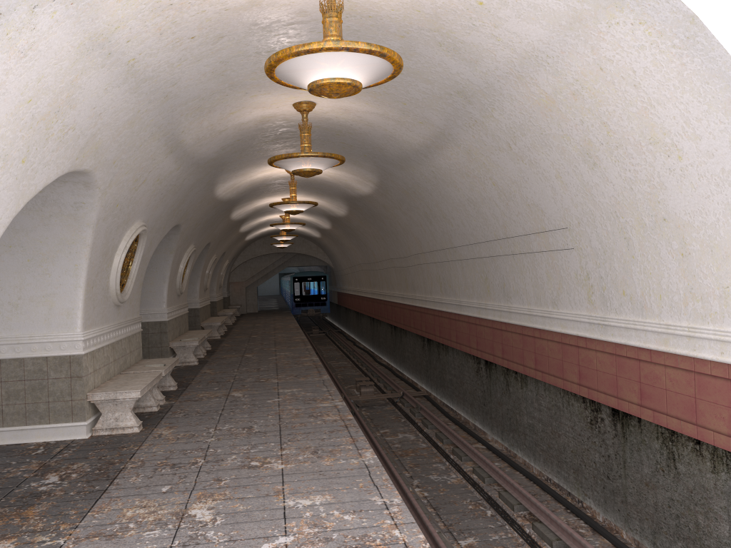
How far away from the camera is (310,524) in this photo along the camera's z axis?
4.48 meters

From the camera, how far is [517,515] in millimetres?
7122

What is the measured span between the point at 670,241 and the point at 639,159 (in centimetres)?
73

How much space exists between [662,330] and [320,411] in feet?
14.4

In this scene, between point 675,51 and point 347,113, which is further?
point 347,113

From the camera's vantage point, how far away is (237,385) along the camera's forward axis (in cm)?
1056

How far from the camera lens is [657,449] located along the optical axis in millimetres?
5904

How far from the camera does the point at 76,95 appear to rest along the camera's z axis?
4755 millimetres

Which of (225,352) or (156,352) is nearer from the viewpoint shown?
(156,352)

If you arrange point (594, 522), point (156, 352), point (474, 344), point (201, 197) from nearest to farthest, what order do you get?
1. point (594, 522)
2. point (474, 344)
3. point (201, 197)
4. point (156, 352)

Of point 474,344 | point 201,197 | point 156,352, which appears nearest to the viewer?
point 474,344

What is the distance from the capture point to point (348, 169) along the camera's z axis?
12.4m

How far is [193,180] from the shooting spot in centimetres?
1011

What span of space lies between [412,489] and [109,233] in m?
5.01

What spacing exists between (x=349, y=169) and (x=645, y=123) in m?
7.94

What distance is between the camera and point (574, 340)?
23.7ft

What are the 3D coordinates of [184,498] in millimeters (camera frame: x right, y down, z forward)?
(-1469, 1823, 5140)

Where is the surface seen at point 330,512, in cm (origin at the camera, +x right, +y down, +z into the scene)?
(-26, 177, 470)

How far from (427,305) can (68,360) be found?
26.9ft

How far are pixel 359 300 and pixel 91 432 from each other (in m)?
17.7

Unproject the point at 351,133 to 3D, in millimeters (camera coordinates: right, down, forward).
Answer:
(-212, -2141, 9661)

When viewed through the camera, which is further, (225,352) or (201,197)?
(225,352)

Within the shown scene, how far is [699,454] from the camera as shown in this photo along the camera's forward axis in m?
5.31
